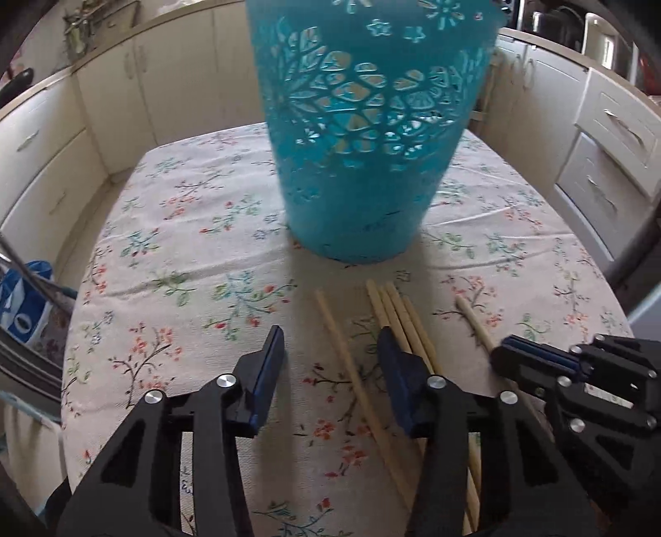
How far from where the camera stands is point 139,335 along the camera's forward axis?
11.9 centimetres

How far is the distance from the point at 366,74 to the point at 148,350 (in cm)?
17.0

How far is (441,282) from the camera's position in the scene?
0.155 m

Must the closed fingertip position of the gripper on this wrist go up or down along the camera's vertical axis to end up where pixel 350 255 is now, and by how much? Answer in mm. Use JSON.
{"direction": "up", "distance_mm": 43}

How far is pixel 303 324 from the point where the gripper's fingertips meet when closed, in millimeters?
14

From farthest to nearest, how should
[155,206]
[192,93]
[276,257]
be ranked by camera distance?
1. [192,93]
2. [155,206]
3. [276,257]

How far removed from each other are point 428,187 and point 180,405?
0.147 metres

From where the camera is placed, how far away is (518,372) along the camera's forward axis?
0.093 metres

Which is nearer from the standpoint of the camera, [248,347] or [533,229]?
[248,347]

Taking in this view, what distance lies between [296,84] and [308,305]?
112 millimetres

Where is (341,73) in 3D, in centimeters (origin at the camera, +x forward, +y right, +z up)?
(6.9, 0.4, 6.8)

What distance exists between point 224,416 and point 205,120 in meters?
1.202

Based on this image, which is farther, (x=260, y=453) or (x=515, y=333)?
(x=515, y=333)

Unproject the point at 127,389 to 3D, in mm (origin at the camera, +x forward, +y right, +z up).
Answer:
(98, -113, -68)

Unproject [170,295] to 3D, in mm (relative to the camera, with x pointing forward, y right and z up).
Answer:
(138, -100, -17)

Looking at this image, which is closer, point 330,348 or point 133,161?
point 330,348

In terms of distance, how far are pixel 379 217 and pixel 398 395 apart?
0.284ft

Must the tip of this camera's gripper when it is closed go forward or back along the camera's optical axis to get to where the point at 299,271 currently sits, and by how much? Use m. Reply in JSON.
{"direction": "forward", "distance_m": 0.026}

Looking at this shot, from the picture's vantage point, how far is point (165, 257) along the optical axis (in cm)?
15.6

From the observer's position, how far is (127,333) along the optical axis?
119 millimetres

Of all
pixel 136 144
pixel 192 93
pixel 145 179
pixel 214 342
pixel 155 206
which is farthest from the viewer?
pixel 136 144

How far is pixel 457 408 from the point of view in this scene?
2.41 inches

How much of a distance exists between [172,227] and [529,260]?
0.299 meters

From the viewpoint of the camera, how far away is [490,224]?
192mm

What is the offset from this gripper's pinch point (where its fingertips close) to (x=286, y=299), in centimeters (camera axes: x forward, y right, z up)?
(1.3, -2.4, 1.7)

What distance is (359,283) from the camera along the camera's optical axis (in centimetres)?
15.2

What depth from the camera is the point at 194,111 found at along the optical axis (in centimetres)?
84.1
